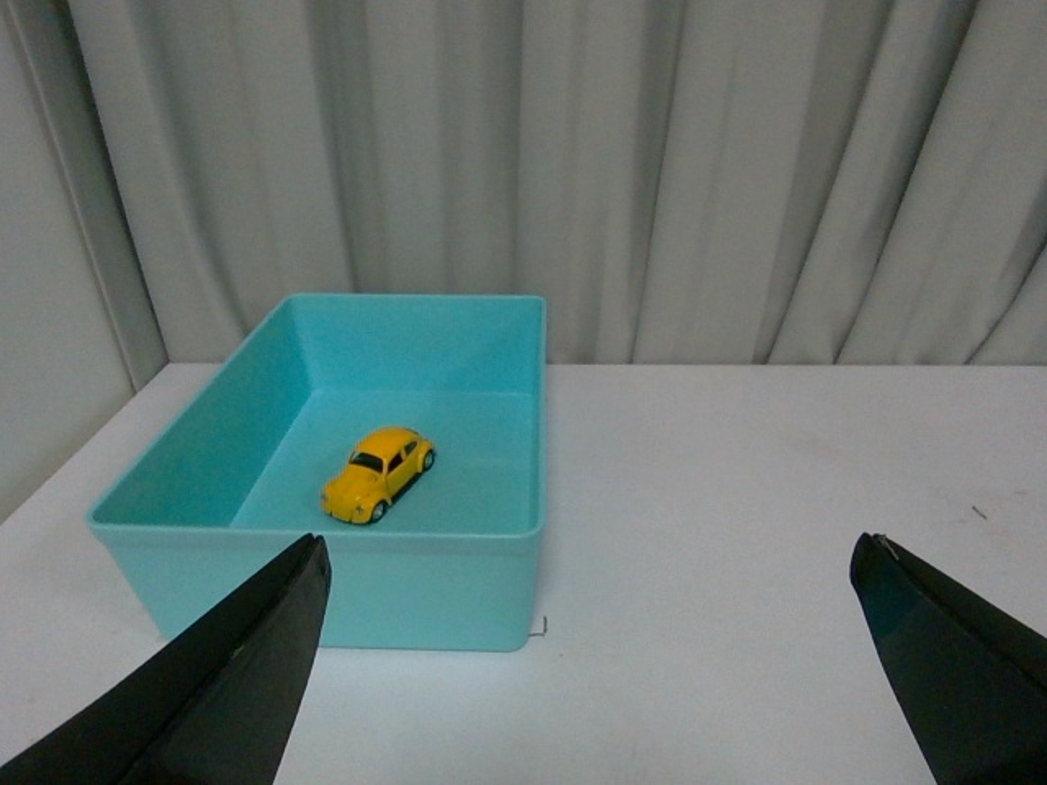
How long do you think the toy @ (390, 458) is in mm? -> 87 mm
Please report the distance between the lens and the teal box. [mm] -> 615 mm
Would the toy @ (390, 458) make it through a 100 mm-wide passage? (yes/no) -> Yes
